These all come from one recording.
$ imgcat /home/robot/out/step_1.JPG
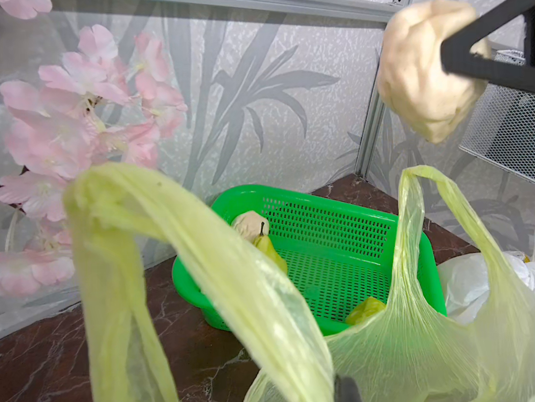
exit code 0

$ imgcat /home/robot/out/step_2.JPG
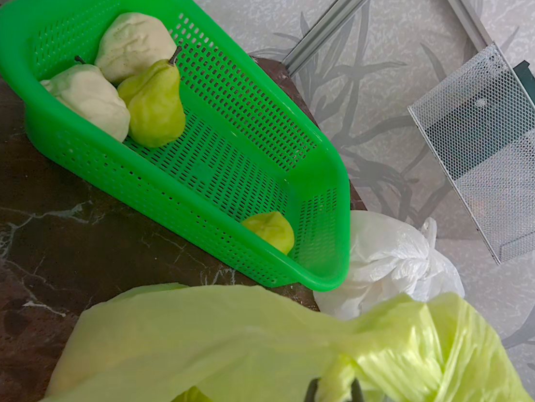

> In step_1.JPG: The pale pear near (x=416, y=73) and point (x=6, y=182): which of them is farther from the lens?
point (x=6, y=182)
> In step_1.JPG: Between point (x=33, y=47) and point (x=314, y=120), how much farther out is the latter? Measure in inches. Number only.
13.4
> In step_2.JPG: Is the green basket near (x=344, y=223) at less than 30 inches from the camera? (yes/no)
Yes.
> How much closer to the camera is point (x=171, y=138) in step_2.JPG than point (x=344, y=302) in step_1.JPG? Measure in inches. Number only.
4.8
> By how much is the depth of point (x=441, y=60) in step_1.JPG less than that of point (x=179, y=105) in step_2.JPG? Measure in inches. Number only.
8.7
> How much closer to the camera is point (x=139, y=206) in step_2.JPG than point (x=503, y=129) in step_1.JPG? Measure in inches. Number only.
7.5
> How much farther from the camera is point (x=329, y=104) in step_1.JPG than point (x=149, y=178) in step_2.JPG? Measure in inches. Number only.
18.1
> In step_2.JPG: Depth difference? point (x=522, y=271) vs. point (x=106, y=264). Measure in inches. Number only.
11.4
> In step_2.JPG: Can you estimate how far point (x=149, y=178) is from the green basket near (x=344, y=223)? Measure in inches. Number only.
10.4
